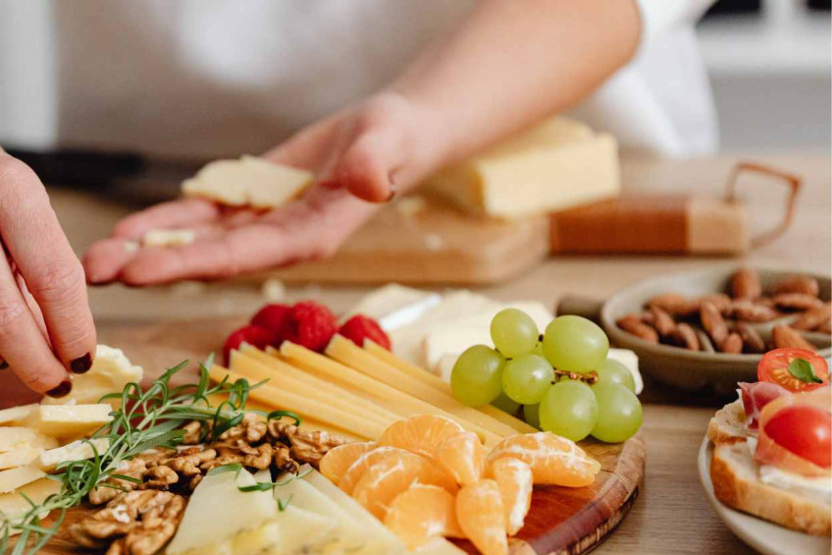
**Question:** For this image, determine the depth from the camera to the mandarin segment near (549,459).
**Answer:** ~60.4 cm

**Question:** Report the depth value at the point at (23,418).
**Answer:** ~66.1 cm

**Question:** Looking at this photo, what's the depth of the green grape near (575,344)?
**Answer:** ~65.8 cm

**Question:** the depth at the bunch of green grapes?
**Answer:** ~66.1 cm

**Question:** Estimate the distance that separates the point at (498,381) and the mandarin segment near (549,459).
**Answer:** ~7.8 cm

